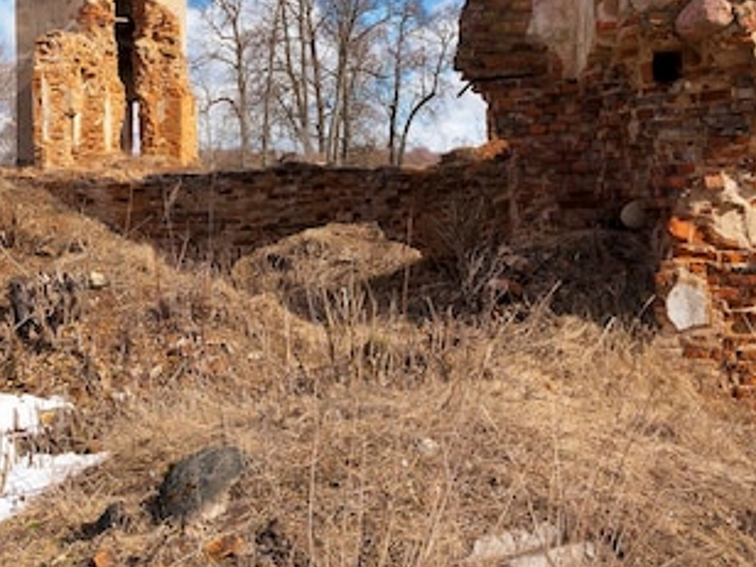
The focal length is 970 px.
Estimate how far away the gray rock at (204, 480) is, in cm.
329.9
